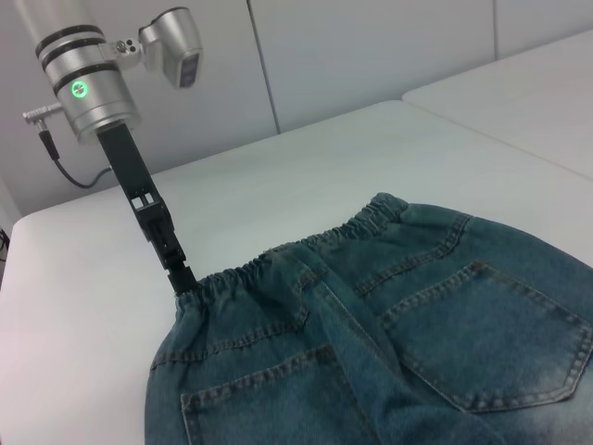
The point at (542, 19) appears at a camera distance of 0.930 m.
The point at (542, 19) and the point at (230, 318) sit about 0.774 m from each other.
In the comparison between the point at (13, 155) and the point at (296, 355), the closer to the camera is the point at (296, 355).
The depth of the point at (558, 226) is 0.494 m.
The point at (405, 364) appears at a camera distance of 0.381 m.
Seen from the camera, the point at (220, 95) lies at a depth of 0.813 m.
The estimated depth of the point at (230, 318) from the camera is 0.455 m.
